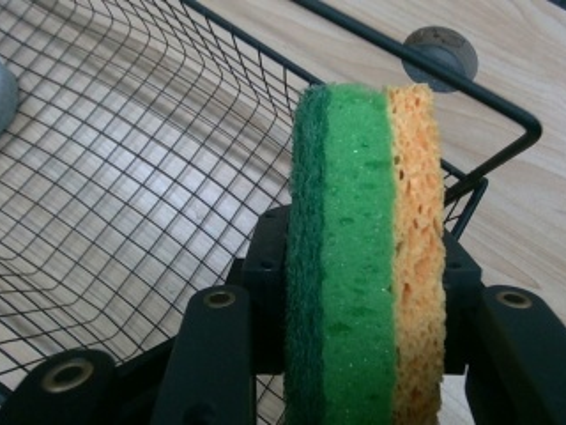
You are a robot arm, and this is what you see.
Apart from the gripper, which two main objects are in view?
A sponge and a wire basket

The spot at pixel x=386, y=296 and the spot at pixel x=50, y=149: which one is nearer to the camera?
The spot at pixel x=386, y=296

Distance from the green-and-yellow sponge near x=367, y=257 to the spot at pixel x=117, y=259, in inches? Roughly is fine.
7 inches

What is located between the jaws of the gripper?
A layered sponge is located between the jaws of the gripper.

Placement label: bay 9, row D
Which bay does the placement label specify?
The placement label specifies bay 9.

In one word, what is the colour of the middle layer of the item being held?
Green

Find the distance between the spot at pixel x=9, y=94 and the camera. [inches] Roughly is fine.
9 inches

